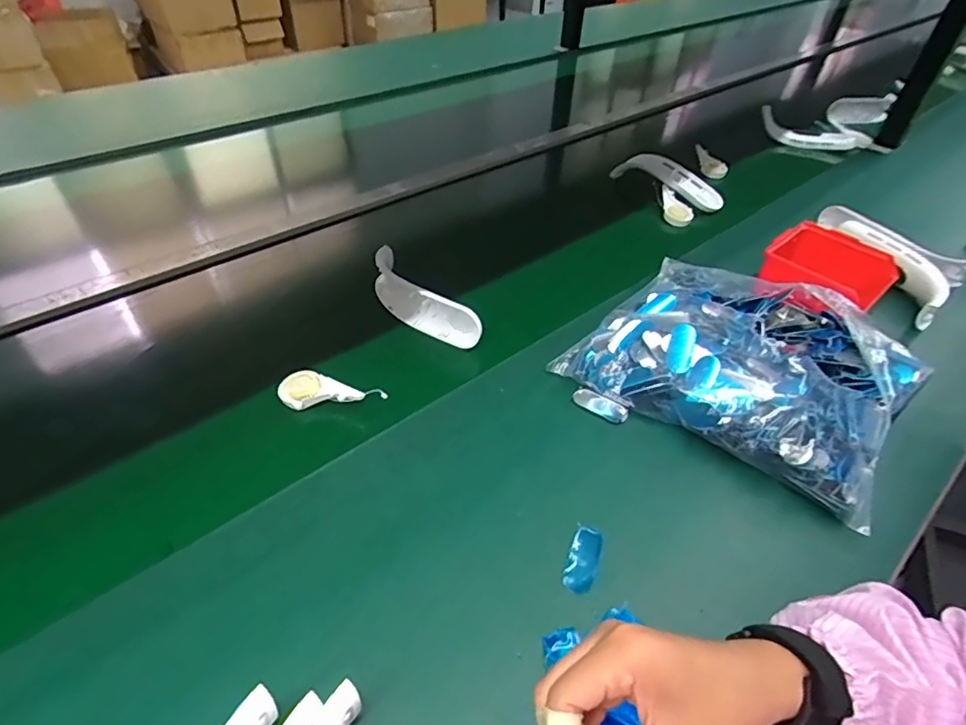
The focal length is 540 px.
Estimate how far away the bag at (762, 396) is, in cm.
58.1
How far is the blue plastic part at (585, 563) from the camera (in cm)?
44.6
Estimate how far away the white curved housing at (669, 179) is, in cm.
95.5
